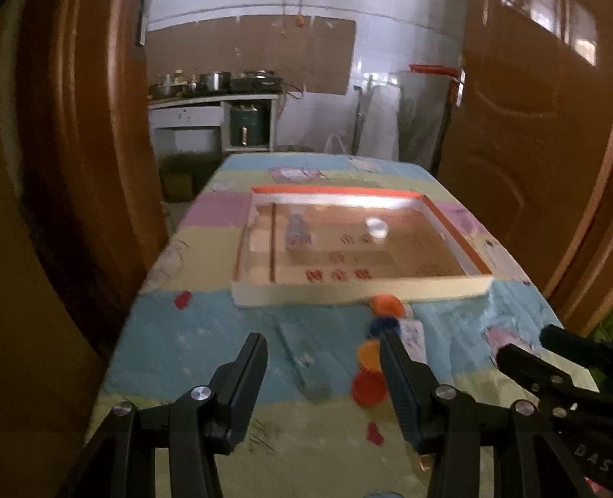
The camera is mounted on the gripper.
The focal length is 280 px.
I need to know: is pixel (205,343) nearer the camera than pixel (245,191) is? True or false?

True

How far away from the viewer does pixel (366,311) sit? Measure in inches. No need to be exact. Number only.

11

Is distance camera to pixel (225,67) smaller than 100 in? True or false?

True

